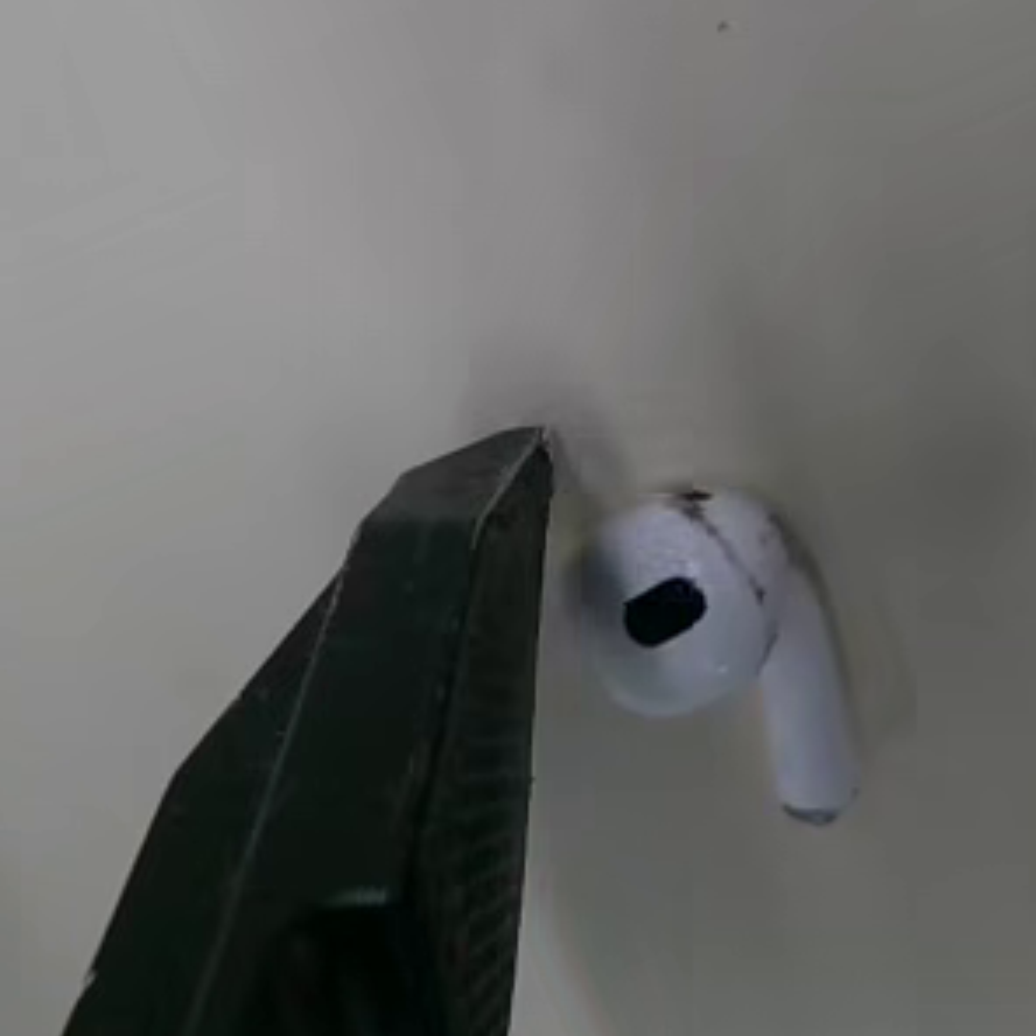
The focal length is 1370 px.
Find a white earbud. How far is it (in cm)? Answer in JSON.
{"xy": [698, 596], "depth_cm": 10.3}
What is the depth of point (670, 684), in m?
0.103
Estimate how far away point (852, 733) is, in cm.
11.2
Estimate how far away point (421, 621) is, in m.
0.071
